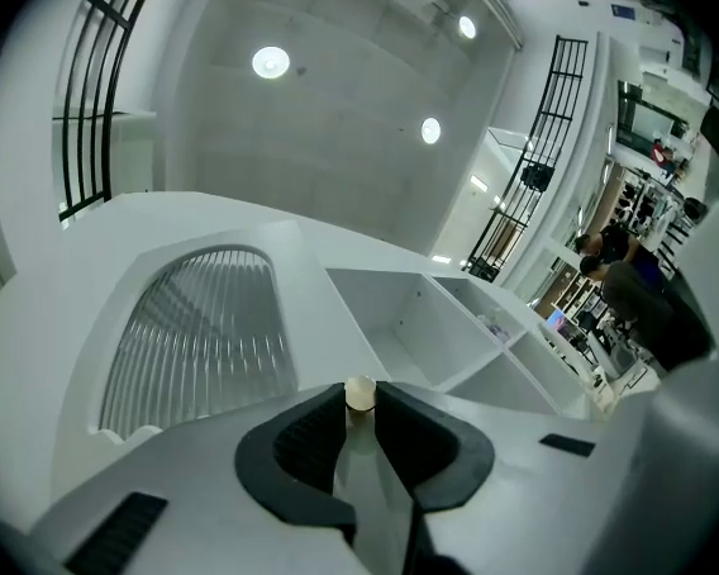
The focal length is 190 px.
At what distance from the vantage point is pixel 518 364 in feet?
1.205

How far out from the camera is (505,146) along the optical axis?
4102 mm

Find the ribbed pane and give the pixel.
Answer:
[199, 337]

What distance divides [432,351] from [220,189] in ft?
16.782

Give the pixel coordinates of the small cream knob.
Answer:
(358,393)

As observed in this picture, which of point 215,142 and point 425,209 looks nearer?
point 215,142

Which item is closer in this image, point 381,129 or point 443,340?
point 443,340

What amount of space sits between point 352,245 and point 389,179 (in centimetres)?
437.0

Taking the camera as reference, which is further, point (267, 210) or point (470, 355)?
point (267, 210)

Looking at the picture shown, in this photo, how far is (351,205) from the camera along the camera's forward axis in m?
5.000

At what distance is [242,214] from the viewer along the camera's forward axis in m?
1.263

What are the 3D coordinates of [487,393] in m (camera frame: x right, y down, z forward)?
(0.341, 0.280, 0.411)

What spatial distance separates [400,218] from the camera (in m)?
5.588

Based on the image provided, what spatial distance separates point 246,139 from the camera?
3148 mm

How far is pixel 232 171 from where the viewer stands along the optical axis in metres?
3.418

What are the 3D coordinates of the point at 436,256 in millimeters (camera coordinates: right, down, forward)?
(2737, -1119, 6531)

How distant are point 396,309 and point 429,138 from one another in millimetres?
4458

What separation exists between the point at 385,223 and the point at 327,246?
4805mm

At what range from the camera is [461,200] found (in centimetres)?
537.0
